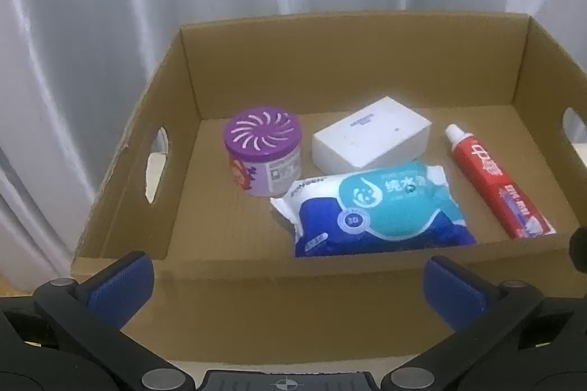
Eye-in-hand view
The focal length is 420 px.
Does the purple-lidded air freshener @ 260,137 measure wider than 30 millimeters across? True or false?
True

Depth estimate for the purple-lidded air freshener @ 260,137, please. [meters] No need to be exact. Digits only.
0.37

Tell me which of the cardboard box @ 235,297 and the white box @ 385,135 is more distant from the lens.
white box

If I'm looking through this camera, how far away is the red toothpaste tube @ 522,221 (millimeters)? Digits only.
304

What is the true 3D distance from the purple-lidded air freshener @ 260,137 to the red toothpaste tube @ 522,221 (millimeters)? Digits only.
239

